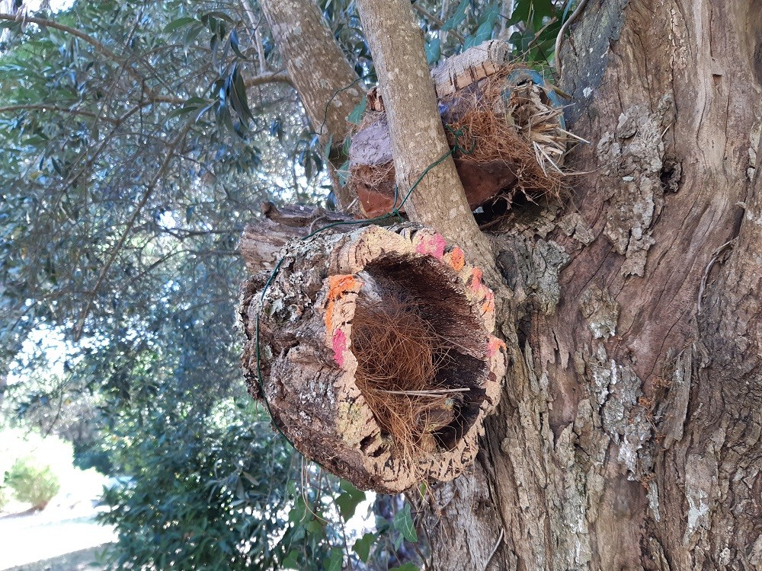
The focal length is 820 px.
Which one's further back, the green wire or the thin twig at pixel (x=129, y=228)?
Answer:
the thin twig
